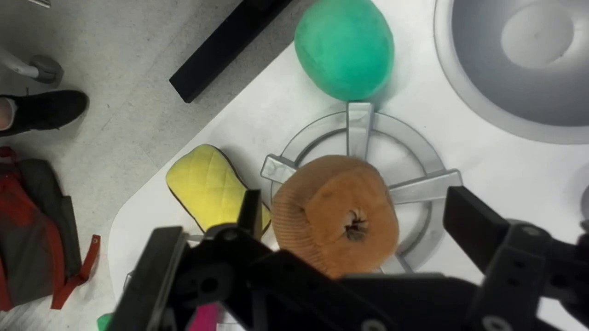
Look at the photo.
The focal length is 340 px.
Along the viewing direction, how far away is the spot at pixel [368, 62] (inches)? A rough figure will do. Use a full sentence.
The spot at pixel [368, 62] has a depth from the camera of 8 in.

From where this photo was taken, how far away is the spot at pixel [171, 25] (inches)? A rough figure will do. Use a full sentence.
In this image, the depth of the spot at pixel [171, 25] is roughly 32 in.

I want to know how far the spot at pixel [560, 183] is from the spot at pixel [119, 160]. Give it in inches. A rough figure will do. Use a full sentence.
The spot at pixel [560, 183] and the spot at pixel [119, 160] are 37 in apart.

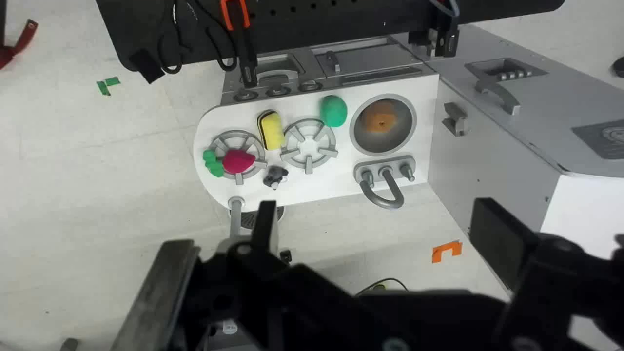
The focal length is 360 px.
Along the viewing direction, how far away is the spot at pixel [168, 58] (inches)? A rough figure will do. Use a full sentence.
The spot at pixel [168, 58] has a depth from the camera of 18 in.

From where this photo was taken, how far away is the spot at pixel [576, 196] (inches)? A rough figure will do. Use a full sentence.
In this image, the depth of the spot at pixel [576, 196] is roughly 21 in.

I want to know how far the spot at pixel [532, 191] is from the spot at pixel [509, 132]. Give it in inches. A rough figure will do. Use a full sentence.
The spot at pixel [532, 191] and the spot at pixel [509, 132] are 4 in apart.

